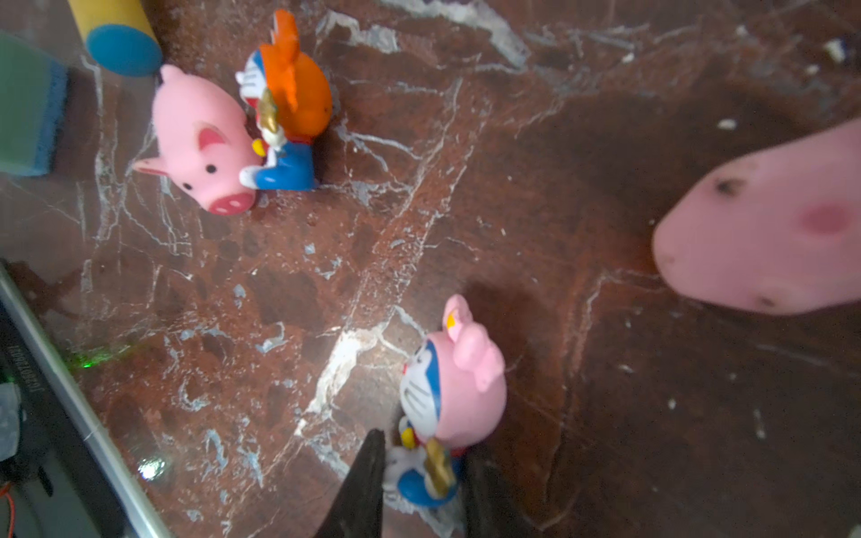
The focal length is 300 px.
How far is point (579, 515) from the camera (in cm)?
8.8
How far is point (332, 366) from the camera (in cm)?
11.3
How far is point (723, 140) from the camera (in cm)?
8.0
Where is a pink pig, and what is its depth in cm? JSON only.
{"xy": [198, 118], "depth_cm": 10.3}
